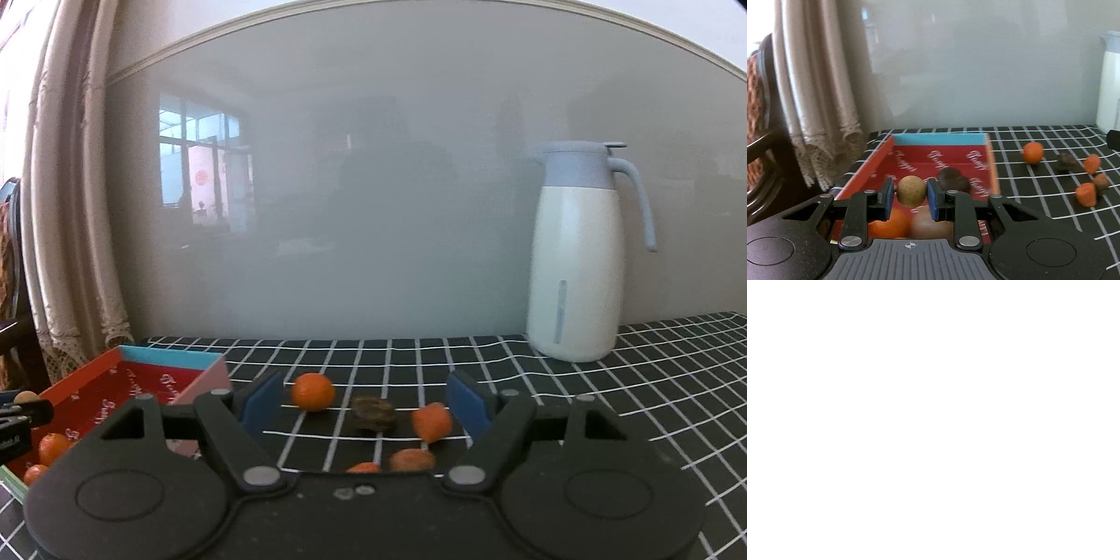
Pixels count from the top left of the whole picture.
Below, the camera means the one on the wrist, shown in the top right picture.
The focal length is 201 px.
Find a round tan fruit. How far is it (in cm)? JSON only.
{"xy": [911, 190], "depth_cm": 12.7}
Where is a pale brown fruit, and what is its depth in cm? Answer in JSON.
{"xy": [929, 226], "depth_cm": 17.9}
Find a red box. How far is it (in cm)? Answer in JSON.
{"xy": [873, 164], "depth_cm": 28.4}
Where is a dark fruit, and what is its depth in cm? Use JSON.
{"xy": [952, 180], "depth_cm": 25.7}
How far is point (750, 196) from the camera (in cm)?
44.6
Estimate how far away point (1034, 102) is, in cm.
45.1
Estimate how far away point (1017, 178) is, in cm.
28.2
